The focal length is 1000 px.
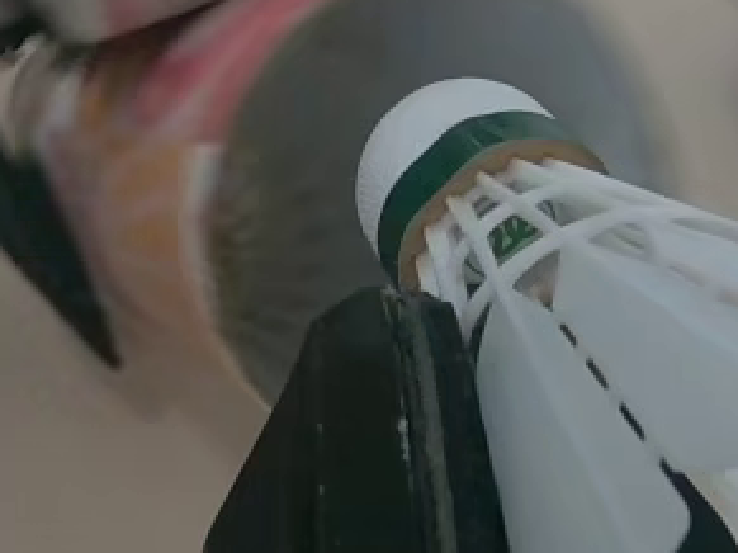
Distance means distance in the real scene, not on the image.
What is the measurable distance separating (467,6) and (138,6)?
52 mm

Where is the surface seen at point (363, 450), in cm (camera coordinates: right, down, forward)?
(0.0, 1.1, 6.5)

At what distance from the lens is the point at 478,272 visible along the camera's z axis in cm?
8.7

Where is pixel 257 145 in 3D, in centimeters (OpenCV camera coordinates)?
(-1.4, -1.6, 12.3)

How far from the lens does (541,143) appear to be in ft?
0.34

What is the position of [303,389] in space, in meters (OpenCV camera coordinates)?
(-0.005, 0.008, 0.072)

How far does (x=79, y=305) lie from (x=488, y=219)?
14.9 centimetres

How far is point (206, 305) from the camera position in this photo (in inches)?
4.99

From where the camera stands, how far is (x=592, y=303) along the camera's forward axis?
83 mm

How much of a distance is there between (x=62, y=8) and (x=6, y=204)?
0.219 ft

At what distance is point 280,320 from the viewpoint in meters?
0.12

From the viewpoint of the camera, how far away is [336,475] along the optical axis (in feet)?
0.21

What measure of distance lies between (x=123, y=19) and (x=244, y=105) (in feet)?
0.13

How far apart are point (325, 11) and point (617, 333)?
59 mm

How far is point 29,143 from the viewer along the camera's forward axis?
0.702 feet

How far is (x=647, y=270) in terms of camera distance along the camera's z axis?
0.08m

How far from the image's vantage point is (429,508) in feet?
0.21
